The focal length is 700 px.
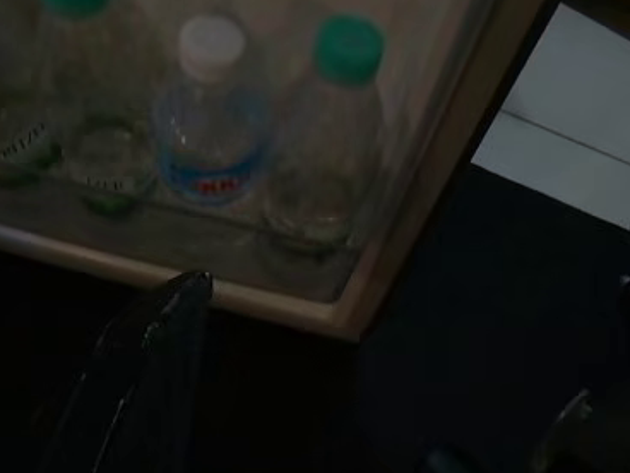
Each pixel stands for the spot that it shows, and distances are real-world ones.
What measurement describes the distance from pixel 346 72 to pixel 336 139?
51 millimetres

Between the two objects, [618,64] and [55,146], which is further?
[618,64]

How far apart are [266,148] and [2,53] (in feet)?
0.488

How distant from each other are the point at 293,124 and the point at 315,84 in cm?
2.8

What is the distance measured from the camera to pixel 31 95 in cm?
39.7

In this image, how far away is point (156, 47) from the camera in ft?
1.238

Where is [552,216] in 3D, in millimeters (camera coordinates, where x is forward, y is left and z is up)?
(890, -309, 26)

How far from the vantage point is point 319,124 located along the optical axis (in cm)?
37.5

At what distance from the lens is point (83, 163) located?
42.8 centimetres

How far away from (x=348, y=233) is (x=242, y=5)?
17.0 cm

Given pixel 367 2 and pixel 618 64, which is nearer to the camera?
pixel 367 2

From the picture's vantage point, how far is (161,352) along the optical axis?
8.8 cm

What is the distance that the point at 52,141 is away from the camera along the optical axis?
41.9 centimetres

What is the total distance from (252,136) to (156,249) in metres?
0.197

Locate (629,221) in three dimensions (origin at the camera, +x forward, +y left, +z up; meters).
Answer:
(0.909, -0.422, 0.019)

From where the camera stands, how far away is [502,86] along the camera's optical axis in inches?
13.53

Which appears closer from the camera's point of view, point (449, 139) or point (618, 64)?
point (449, 139)

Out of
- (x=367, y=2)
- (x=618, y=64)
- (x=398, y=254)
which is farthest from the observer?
(x=618, y=64)

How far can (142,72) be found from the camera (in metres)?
0.384

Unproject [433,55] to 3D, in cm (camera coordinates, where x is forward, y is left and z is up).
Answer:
(34.8, -6.1, 9.2)

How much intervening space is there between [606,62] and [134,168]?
84.6 centimetres

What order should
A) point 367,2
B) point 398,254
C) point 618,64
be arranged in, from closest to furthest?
point 367,2, point 398,254, point 618,64

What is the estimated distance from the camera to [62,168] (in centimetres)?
43.6
